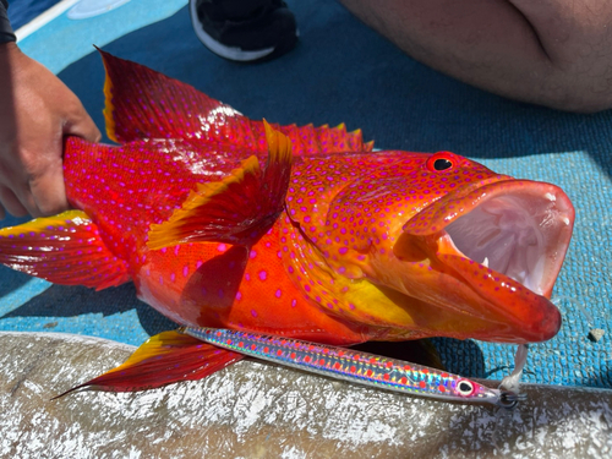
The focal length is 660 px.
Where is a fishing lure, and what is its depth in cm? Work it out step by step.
Position in the image: (355, 366)
Endpoints: (181, 329), (517, 400)
Apparent size = √((517 - 181)² + (400 - 329)²) = 343 px
Actual size ≈ 18.5 cm
Depth = focal length · actual size / apparent size = 660 · 18.5 / 343 = 35.6 cm
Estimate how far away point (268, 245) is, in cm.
39.8
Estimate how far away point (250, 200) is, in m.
0.37
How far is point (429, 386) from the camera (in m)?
0.34
